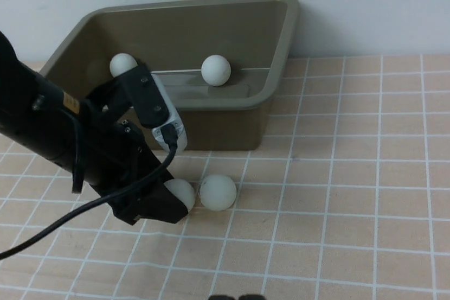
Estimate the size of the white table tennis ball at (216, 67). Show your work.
Actual span ≈ 4.0 cm
Edge pixels: (216, 55), (216, 85)
Apparent span = 85 − 55 = 30 px
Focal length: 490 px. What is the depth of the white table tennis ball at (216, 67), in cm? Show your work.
Depth = focal length × actual span ÷ apparent span = 490 × 4.0 ÷ 30 = 65.3 cm
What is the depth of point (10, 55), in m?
0.35
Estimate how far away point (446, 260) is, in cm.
42.8
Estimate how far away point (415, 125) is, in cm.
55.0
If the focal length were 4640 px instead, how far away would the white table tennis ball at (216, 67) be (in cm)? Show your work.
Depth = focal length × actual span ÷ apparent span = 4640 × 4.0 ÷ 30 = 618.7 cm
